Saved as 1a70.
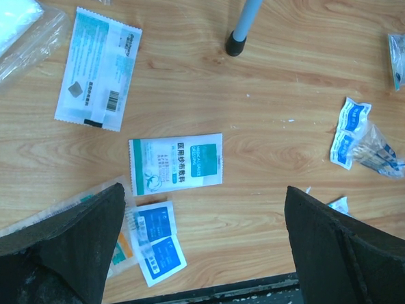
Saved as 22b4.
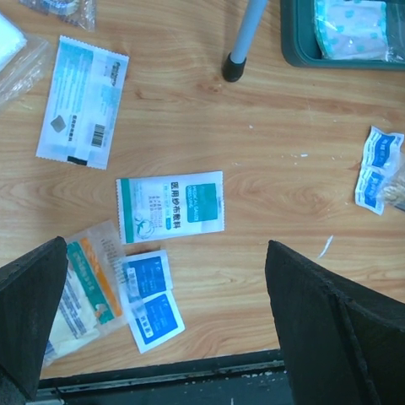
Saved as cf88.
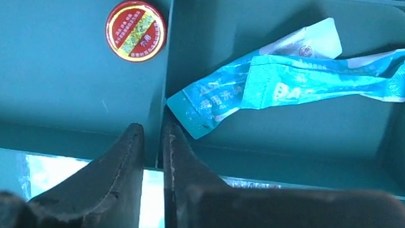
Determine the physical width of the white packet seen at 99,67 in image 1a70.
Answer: 5.8 cm
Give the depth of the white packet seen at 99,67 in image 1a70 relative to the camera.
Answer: 27.6 cm
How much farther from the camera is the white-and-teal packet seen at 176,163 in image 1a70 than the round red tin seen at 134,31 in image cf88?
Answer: 18.0 cm
